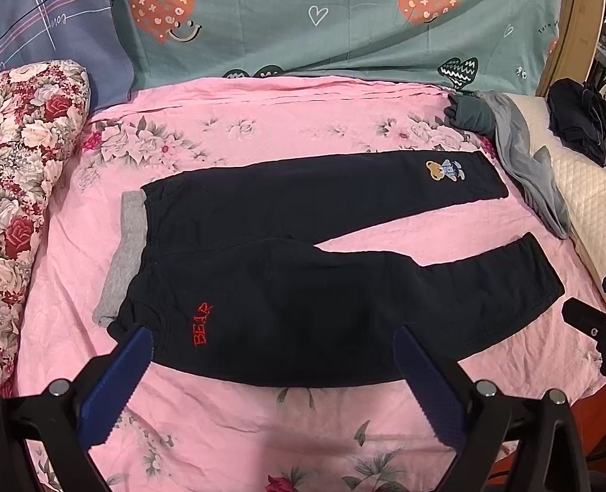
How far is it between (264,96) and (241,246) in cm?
37.8

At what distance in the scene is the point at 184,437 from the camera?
238 millimetres

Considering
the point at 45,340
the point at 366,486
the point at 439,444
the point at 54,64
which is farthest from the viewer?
the point at 54,64

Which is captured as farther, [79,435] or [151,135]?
[151,135]

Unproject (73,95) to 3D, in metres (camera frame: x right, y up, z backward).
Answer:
(-0.463, 0.314, -0.410)

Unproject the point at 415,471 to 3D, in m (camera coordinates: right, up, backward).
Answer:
(0.123, -0.229, -0.220)

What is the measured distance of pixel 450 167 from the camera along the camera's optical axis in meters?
0.489

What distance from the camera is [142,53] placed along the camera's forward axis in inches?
20.38

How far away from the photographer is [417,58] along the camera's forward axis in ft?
1.946

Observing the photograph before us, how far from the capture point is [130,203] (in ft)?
1.236

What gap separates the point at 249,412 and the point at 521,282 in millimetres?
419

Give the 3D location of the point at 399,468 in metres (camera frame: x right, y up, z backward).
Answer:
(0.106, -0.224, -0.225)

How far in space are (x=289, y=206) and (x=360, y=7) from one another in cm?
49.9

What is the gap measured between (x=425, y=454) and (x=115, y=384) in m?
0.304

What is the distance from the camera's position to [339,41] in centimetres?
54.1

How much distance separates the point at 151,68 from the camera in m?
0.559

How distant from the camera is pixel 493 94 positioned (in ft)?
1.977

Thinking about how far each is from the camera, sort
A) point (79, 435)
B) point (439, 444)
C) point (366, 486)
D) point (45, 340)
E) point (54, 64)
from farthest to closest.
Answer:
1. point (54, 64)
2. point (45, 340)
3. point (439, 444)
4. point (366, 486)
5. point (79, 435)

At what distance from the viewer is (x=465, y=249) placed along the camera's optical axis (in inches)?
15.92

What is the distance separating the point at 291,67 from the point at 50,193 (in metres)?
0.567

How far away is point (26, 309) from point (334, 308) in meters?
0.458

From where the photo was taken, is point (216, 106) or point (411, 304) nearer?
point (411, 304)

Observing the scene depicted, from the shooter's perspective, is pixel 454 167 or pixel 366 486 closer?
pixel 366 486
